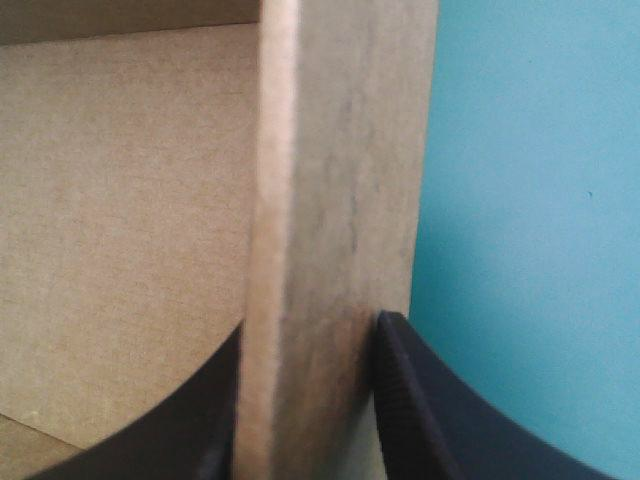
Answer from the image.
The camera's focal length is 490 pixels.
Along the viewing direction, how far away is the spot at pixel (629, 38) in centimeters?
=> 30.1
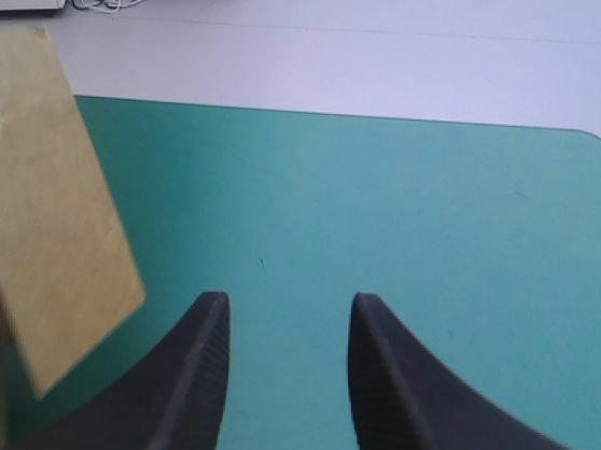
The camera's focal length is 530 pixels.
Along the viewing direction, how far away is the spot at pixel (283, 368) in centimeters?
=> 40.8
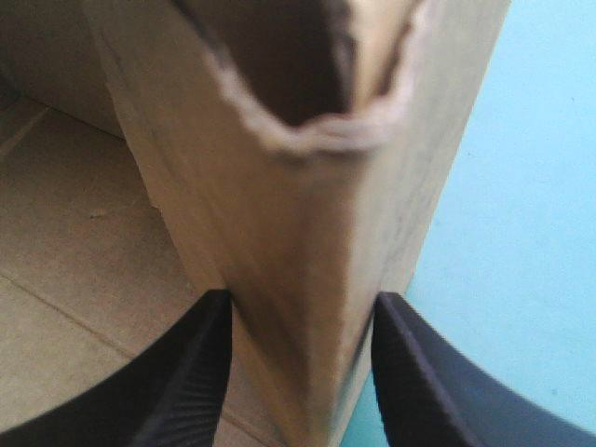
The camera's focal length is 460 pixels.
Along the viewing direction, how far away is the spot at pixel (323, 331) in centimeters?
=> 9.6
